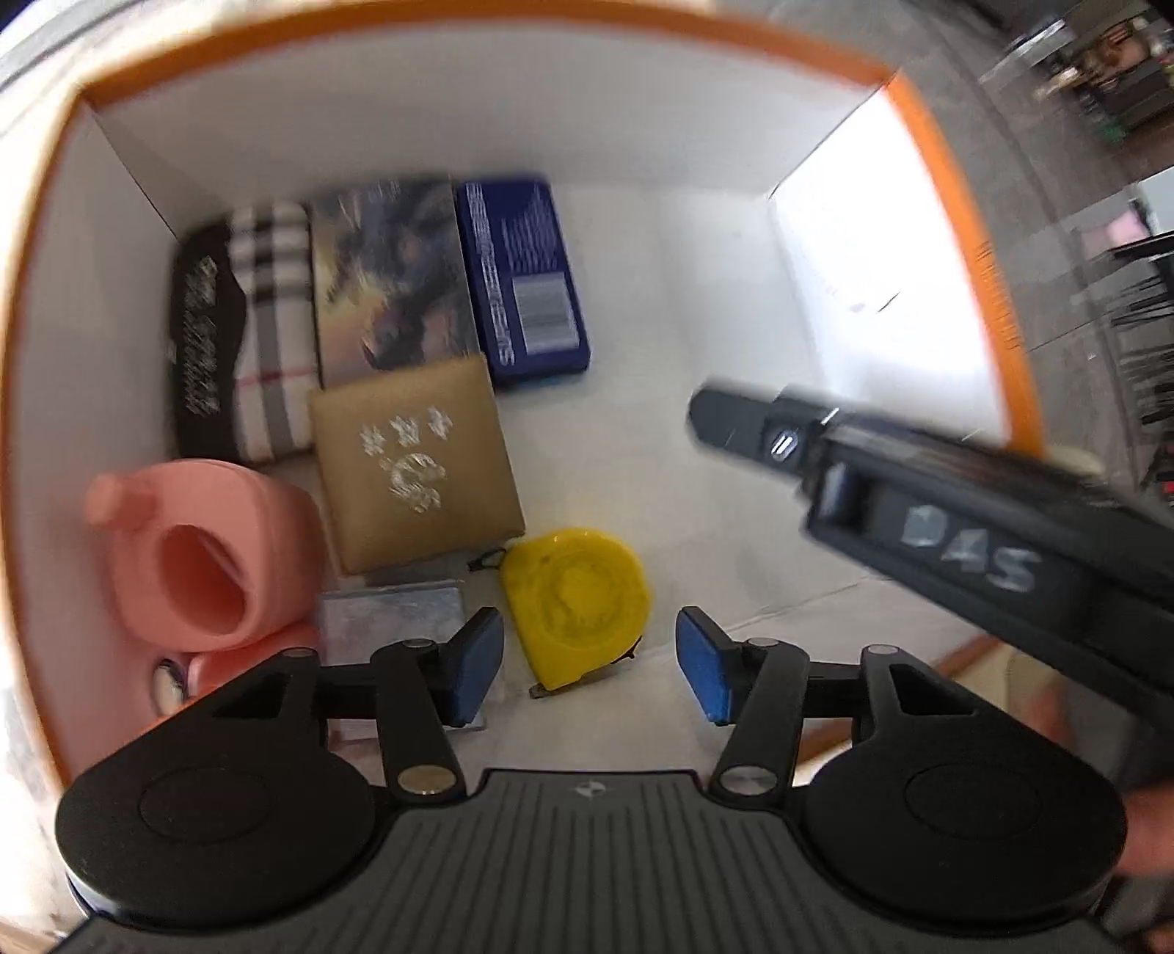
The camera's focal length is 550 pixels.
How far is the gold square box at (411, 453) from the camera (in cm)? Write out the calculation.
True span ≈ 5.5 cm
Edge pixels: (394, 372), (434, 557)
Apparent span = sqrt((434 - 394)^2 + (557 - 372)^2) = 189 px
Depth = focal length * true span / apparent span = 550 * 5.5 / 189 = 16.0 cm
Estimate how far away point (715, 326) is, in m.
0.23
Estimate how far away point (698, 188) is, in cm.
23.8
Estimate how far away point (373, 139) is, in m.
0.17
